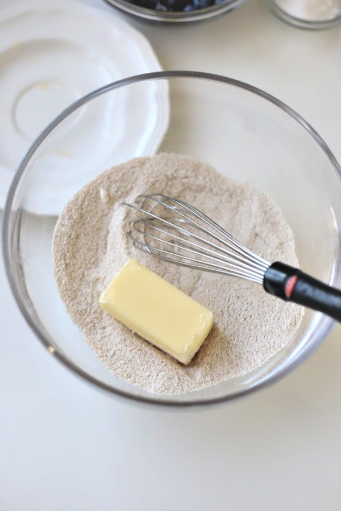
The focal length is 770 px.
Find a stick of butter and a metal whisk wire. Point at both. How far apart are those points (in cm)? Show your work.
Stick of butter: pixel (157, 311), depth ≈ 53.8 cm
Metal whisk wire: pixel (191, 239), depth ≈ 58.9 cm
Gap in the image plane ≈ 5.7 cm
Depth gap = 58.9 - 53.8 = 5.1 cm
Straight-line distance = √(gap in the image plane² + depth gap²) = √(5.7² + 5.1²) = 7.6 cm
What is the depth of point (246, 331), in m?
0.56
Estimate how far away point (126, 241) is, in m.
0.58
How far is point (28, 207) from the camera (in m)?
0.58
